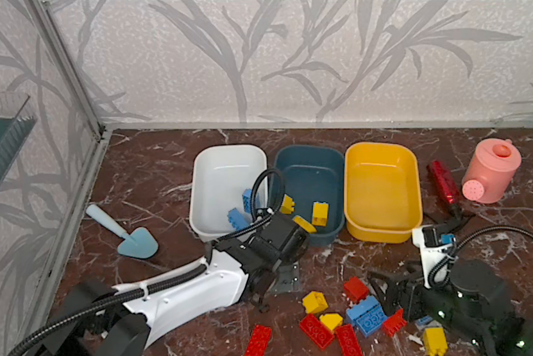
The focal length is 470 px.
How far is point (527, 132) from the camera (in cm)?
122.9
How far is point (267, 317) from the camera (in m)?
0.909
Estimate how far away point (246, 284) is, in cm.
62.6
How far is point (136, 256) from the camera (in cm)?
99.0
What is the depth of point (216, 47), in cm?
109.1
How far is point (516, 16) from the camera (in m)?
1.044
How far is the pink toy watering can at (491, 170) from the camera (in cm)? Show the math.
Physical span ≈ 9.9 cm
Edges: (469, 164), (513, 177)
Span in pixels = sqrt((513 - 469)^2 + (177 - 164)^2) = 46 px
Distance from the camera = focal length * physical span / span in pixels = 470 * 9.9 / 46 = 101.2 cm
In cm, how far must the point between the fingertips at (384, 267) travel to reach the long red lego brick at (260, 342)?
26.9
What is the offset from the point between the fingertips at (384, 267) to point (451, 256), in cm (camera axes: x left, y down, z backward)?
-7.8, -4.1, 11.4
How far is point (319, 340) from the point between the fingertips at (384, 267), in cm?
18.8
